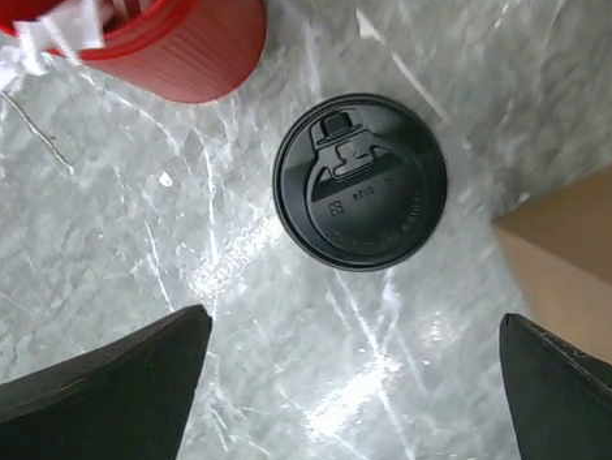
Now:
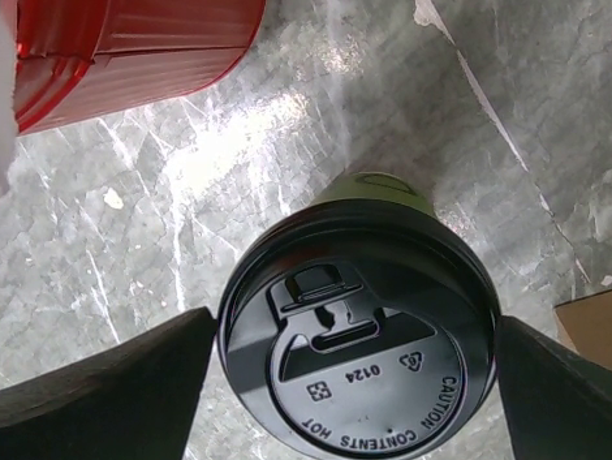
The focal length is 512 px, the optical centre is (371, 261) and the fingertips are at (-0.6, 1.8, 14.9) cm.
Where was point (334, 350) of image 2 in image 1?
[345, 179]
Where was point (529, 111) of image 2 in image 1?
[443, 83]
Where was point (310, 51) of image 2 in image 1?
[296, 61]
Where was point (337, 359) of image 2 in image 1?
[347, 184]
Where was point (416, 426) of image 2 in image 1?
[397, 229]
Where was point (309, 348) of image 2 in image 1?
[330, 178]
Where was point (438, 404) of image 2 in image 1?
[410, 214]
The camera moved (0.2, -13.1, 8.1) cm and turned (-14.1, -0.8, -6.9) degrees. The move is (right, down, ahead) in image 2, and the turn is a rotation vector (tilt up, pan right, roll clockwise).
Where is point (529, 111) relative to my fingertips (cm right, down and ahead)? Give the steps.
Same point in image 1: (443, 83)
Lens distortion: small
Without the rotation = (443, 83) rotated by (14.1, 0.8, 6.9) degrees = (492, -63)
Shift in y = -63 − 111 = -174 px
Pixels from centre = -63 − 261 = -324 px
Depth = (focal length × move down − pixels from centre × move ahead) ÷ shift = (512 × (-13.1) − (-324) × 8.1) ÷ (-174) = (-6707.2 − (-2624.4)) ÷ (-174) = -4082.8 ÷ (-174) = 23.5 cm
Right of the camera = (x − centre x) × depth ÷ focal length = (529 − 371) × 23.5 ÷ 512 = 7.3 cm
Down from the camera = (y − centre y) × depth ÷ focal length = (111 − 261) × 23.5 ÷ 512 = -6.9 cm
From the fingertips = (right, down, depth) − fingertips = (7.3, -6.9, 23.5) − (-0.6, 1.8, 14.9) = (7.9, -8.7, 8.6) cm
Between the fingers? no
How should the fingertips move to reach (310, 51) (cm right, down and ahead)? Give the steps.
Same point in image 1: (296, 61)
Lens distortion: small
Without the rotation = (296, 61) rotated by (14.1, 0.8, 6.9) degrees = (329, -111)
Shift in y = -111 − 51 = -162 px
Pixels from centre = -111 − 261 = -372 px
Depth = (focal length × move down − pixels from centre × move ahead) ÷ shift = (512 × (-13.1) − (-372) × 8.1) ÷ (-162) = (-6707.2 − (-3013.2)) ÷ (-162) = -3694 ÷ (-162) = 22.8 cm
Right of the camera = (x − centre x) × depth ÷ focal length = (310 − 371) × 22.8 ÷ 512 = -2.7 cm
Down from the camera = (y − centre y) × depth ÷ focal length = (51 − 261) × 22.8 ÷ 512 = -9.4 cm
From the fingertips = (right, down, depth) − fingertips = (-2.7, -9.4, 22.8) − (-0.6, 1.8, 14.9) = (-2.1, -11.2, 7.9) cm
Between the fingers? no
